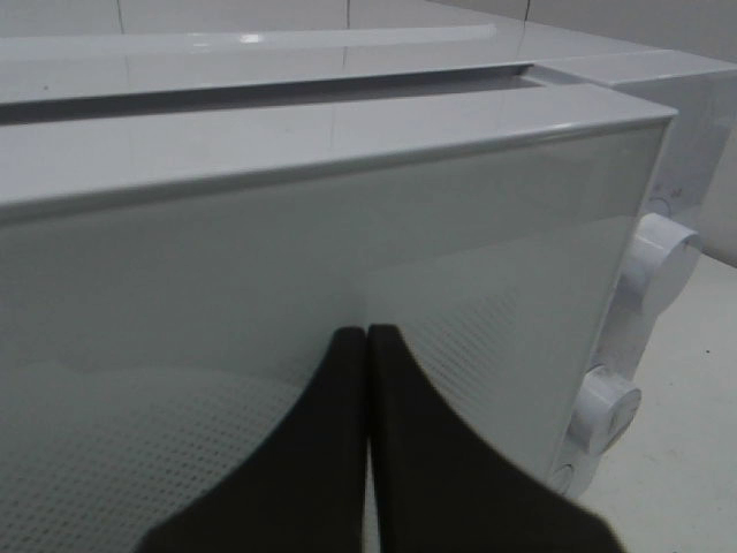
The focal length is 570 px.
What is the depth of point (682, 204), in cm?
23.8
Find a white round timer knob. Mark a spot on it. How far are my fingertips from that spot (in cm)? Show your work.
Where the fingertips would meet: pixel (365, 400), depth ≈ 12.1 cm
White round timer knob: pixel (607, 402), depth ≈ 24.1 cm
Forward = object depth − fingertip depth = 24.1 − 12.1 = 12.0 cm
Right of the fingertips ≈ 10.2 cm
Down from the fingertips ≈ 3.2 cm
Total distance = √(forward² + right² + down²) = √(12.0² + 10.2² + 3.2²) = 16.1 cm
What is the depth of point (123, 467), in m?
0.105
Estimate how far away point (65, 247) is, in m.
0.083
